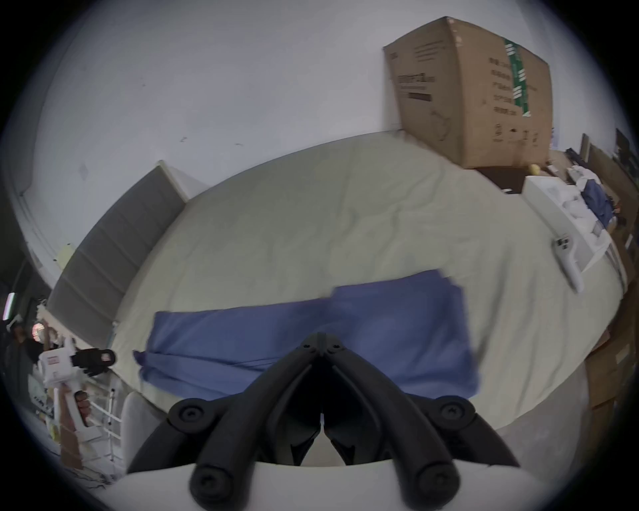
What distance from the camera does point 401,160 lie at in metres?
0.56

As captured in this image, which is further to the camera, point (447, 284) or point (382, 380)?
point (447, 284)

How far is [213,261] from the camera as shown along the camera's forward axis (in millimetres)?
470

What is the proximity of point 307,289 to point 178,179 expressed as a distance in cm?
135.4

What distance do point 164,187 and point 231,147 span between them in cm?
53.2

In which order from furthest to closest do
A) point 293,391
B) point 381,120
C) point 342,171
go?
point 381,120
point 342,171
point 293,391

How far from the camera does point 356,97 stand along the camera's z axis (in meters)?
0.75

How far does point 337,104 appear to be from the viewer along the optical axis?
0.78m

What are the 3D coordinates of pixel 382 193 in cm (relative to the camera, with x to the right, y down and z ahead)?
(16.2, -15.8, 44.8)

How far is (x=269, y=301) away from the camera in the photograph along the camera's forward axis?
0.33 m

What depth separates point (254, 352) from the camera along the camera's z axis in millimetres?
266

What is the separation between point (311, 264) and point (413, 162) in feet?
1.62

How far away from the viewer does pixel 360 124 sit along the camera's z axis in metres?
0.86

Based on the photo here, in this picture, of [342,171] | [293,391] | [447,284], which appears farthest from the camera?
[342,171]

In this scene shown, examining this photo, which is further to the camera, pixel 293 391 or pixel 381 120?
pixel 381 120

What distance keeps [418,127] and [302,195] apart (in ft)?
2.14

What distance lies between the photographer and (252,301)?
1.119 ft

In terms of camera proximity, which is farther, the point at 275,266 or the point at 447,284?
the point at 275,266

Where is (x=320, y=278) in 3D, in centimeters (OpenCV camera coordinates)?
(0.2, 4.0, 33.1)

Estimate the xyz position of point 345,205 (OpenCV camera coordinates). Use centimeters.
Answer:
(6.6, -12.7, 45.7)

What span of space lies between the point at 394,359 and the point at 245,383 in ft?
0.70

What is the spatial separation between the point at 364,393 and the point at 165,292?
2.120 feet

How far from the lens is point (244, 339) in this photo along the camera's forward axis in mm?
286
